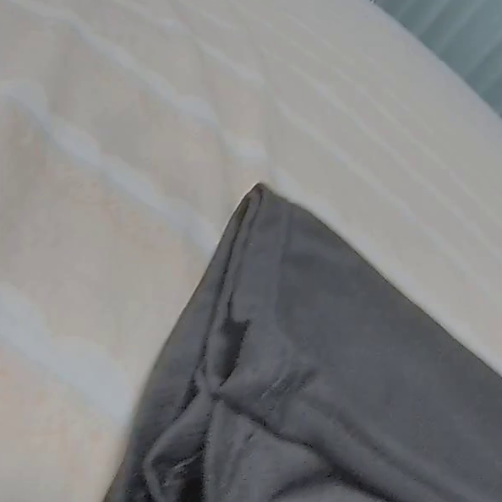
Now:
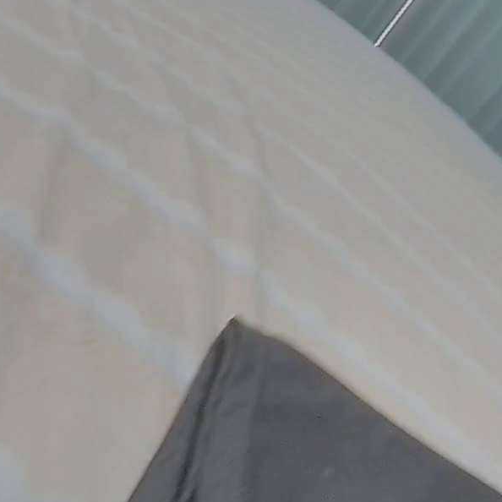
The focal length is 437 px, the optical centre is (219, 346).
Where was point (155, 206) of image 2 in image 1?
[167, 97]
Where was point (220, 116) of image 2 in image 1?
[223, 34]
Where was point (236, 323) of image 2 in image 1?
[259, 188]
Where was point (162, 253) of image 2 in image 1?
[176, 135]
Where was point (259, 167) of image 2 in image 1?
[264, 79]
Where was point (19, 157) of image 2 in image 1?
[29, 47]
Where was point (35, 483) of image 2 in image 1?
[52, 325]
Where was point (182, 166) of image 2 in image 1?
[190, 68]
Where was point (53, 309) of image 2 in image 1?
[70, 170]
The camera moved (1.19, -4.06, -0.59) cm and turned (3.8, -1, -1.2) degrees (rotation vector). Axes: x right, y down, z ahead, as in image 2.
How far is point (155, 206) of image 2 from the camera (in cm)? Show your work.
Same point in image 1: (167, 97)
Lens distortion: too large to triangulate
Estimated depth ~ 21.5 cm
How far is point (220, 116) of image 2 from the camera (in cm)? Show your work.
Same point in image 1: (223, 34)
Lens distortion: too large to triangulate
Estimated depth ~ 30.1 cm
